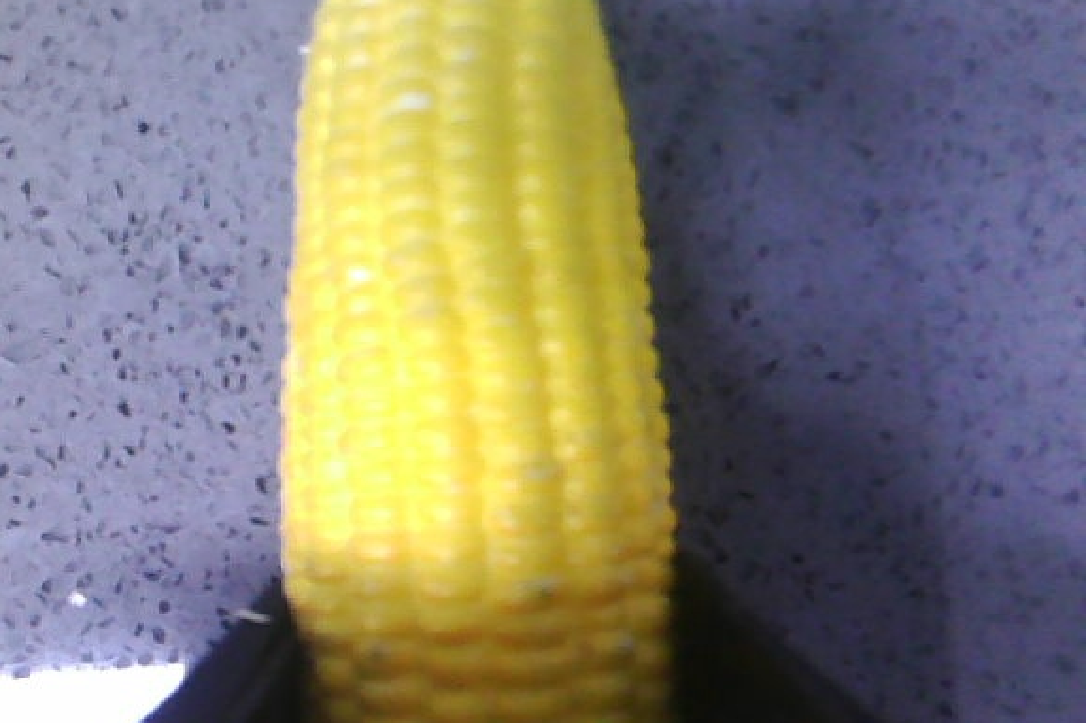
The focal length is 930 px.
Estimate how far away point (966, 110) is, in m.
0.142
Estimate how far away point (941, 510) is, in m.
0.140
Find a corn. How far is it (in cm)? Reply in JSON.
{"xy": [473, 435], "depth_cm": 9.4}
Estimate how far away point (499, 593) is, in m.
0.092
